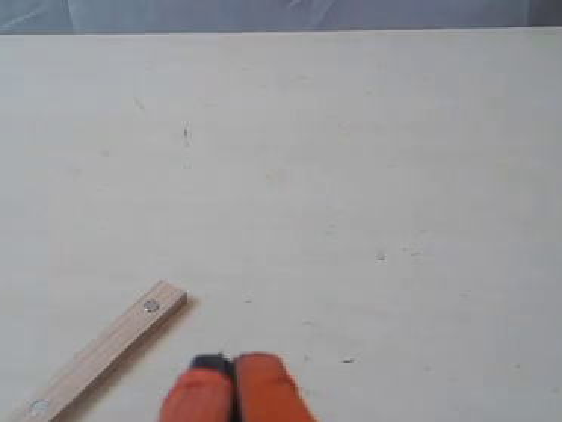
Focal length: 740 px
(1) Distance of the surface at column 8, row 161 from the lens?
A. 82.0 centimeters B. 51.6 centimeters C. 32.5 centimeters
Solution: B.
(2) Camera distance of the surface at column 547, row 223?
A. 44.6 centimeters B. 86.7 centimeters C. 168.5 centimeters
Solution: A.
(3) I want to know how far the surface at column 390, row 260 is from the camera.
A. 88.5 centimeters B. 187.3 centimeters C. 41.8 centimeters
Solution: C.
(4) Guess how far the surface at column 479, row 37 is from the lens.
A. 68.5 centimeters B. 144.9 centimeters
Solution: A.
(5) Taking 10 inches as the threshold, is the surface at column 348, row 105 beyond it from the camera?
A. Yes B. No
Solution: A.
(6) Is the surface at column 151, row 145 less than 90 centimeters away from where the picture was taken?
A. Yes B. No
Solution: A.
